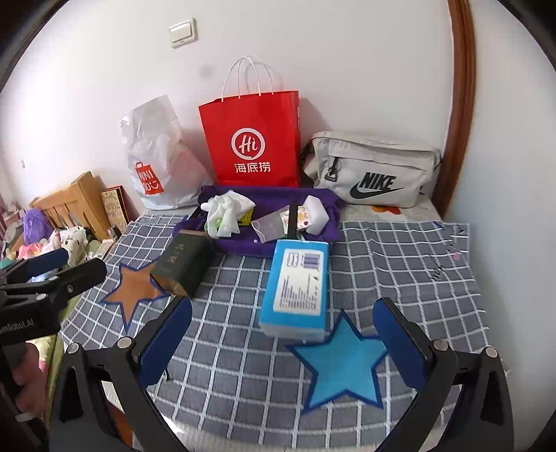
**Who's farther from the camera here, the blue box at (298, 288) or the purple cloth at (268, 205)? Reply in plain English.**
the purple cloth

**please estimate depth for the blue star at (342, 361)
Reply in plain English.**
Around 261mm.

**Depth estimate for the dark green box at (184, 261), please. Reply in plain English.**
I'd estimate 348mm.

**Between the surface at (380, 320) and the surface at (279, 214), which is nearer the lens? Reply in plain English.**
The surface at (380, 320) is in front.

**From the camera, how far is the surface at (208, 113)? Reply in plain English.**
Around 439mm.

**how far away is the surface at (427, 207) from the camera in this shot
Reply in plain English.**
It's about 521mm away.

